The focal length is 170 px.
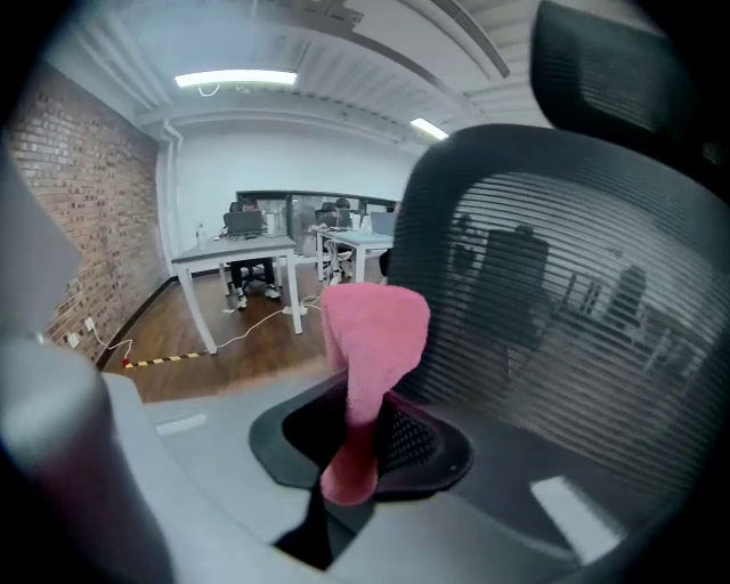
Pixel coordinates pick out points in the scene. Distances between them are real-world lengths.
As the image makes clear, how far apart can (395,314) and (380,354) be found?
2.4 centimetres

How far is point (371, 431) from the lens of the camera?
0.083 m

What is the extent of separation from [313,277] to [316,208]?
1.479 meters

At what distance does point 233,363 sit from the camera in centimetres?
97.5

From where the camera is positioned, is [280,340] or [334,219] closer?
[280,340]

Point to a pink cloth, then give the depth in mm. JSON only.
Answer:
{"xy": [371, 341], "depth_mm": 87}

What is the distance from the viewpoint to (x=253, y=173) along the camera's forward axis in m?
2.189

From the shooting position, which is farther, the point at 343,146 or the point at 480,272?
the point at 343,146

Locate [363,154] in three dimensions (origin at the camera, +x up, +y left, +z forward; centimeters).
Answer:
(262.8, 6.3, 290.1)

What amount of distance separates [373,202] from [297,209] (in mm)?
1607

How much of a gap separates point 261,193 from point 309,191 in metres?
0.830

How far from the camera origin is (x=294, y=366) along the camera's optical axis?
1049mm

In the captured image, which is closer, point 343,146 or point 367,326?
point 367,326

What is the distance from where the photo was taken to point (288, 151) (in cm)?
229.3

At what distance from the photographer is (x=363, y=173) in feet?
10.125

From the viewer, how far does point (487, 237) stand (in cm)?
8.1

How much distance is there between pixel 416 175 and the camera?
11.3cm

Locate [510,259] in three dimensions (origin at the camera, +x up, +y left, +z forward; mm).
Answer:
(14, -73, 72)
